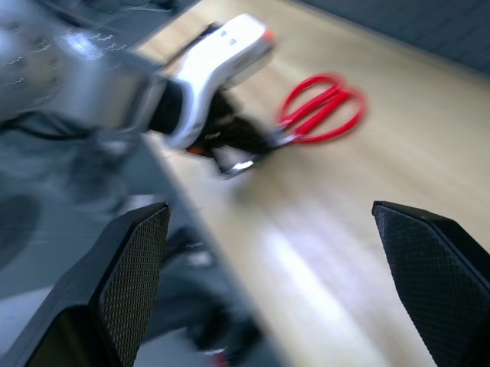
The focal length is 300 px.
the scissors at (338, 95) width across (inches) = 3.7
estimated depth of the scissors at (338, 95) (inches) = 13.3
